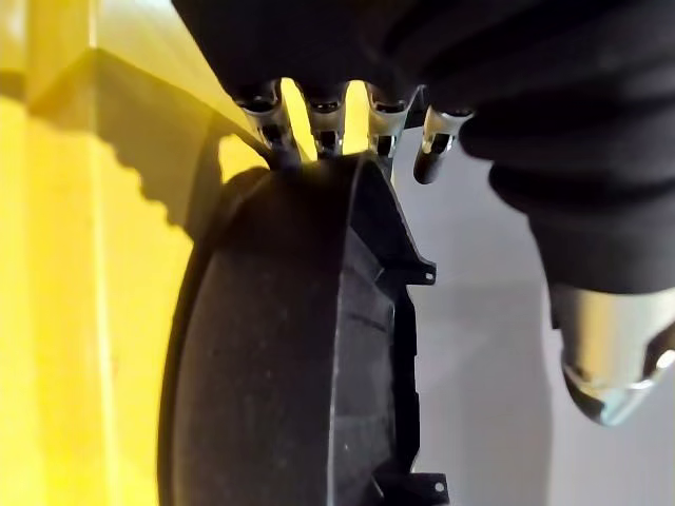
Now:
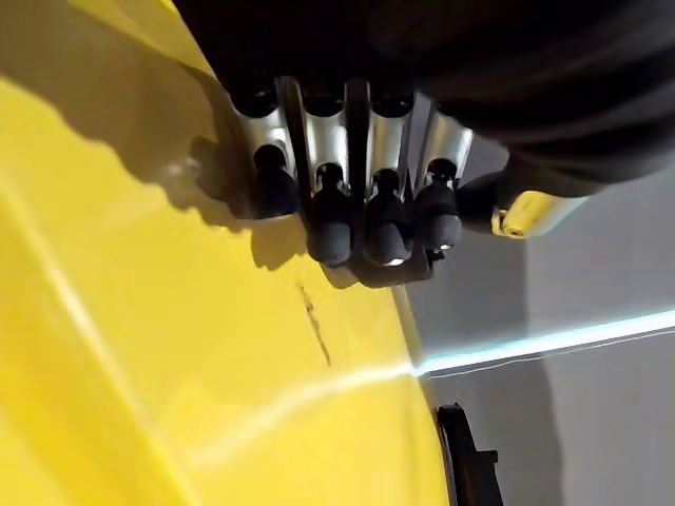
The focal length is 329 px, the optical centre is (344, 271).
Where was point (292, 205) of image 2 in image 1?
moved
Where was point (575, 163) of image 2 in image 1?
on the gripper
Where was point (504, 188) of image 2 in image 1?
on the gripper
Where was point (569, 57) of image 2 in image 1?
on the gripper
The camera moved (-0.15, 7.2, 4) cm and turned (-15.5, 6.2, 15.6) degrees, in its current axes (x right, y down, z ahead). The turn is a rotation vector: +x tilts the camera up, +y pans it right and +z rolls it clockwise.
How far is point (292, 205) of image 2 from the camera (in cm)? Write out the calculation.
In image 1: it moved, so can't triangulate
Depth ≈ 9.1 cm
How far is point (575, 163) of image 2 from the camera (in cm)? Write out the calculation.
In image 1: it moves with the camera, so can't triangulate
Depth ≈ 6.2 cm
